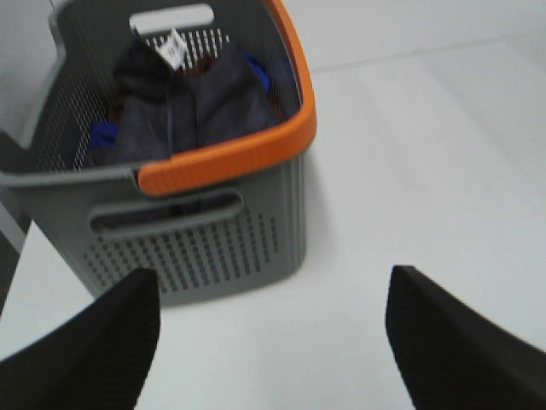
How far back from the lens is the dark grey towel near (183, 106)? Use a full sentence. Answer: The dark grey towel near (183, 106) is at a depth of 51.8 cm.
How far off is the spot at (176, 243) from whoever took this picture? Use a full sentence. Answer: Seen from the camera, the spot at (176, 243) lies at a depth of 36.4 cm.
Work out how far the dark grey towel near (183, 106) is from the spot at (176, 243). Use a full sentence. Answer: Measured in 3D, the distance from the dark grey towel near (183, 106) to the spot at (176, 243) is 21.5 cm.
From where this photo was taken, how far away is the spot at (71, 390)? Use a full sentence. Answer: The camera sees the spot at (71, 390) at a depth of 7.0 cm.
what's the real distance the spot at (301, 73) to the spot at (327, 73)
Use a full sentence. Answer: distance from the spot at (301, 73) to the spot at (327, 73) is roughly 40.4 cm
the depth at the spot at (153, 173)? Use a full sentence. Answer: From the viewpoint of this photo, the spot at (153, 173) is 29.8 cm away.
